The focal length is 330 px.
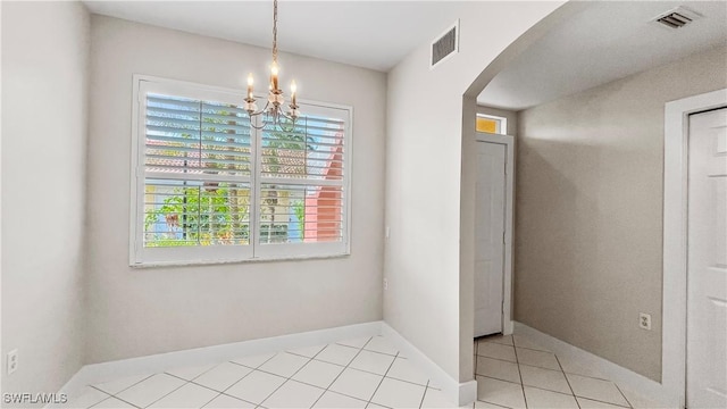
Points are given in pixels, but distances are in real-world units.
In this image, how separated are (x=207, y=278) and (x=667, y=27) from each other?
12.1 feet

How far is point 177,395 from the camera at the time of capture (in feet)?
7.38

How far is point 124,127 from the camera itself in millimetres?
2484

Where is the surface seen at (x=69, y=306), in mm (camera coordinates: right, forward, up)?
(-1977, 2189, -685)

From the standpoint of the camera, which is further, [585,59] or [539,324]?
[539,324]

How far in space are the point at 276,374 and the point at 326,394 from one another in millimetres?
506

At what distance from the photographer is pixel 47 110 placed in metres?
1.90

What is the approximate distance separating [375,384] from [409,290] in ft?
2.70

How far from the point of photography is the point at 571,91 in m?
3.09

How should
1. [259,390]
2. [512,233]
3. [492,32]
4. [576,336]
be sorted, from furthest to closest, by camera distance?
[512,233]
[576,336]
[259,390]
[492,32]

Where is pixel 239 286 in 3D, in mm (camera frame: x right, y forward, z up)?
(-1082, 2828, -716)

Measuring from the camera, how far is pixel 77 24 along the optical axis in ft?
7.23

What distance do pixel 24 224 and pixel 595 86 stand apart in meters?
4.23

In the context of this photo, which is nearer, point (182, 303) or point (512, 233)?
point (182, 303)

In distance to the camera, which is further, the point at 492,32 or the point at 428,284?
the point at 428,284

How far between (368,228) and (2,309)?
2534 millimetres

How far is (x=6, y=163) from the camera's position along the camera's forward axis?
62.9 inches

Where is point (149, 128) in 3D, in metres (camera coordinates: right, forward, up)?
(-1.68, 2.55, 0.59)

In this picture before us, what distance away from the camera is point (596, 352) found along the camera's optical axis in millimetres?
2787

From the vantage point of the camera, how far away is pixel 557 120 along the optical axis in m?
3.27

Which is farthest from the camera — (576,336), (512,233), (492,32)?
(512,233)

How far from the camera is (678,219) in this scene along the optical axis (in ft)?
7.64

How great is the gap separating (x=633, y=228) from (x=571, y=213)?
0.52 meters
